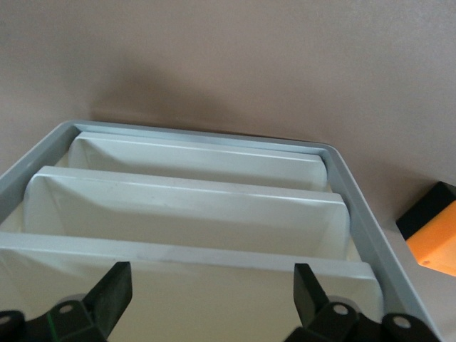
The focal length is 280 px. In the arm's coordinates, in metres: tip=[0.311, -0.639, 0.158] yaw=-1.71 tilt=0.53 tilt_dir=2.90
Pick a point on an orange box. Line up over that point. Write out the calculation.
Orange box: at (432, 244)
Going straight down, the gripper lands at: (213, 272)
Gap right in the image ≈ 0.220 m
Gap up in the image ≈ -0.088 m, ignoring height (the point only appears above the landing spot because of the viewpoint)
Image right, in the arm's axes = (cos(yaw), sin(yaw)) = (cos(-1.71), sin(-1.71)) = (-0.139, -0.990)
Image up, in the arm's axes = (-sin(yaw), cos(yaw)) = (0.990, -0.139)
Move = gap right × image right + gap up × image up = 0.220 × (-0.139, -0.990) + (-0.088) × (0.990, -0.139) = (-0.118, -0.206) m
New position = tip + move = (0.311, -0.639) + (-0.118, -0.206) = (0.193, -0.845) m
Distance to move = √((-0.118)² + (-0.206)²) = 0.237 m
Already lined up (within 0.02 m)? 0.237 ≥ 0.02, so no
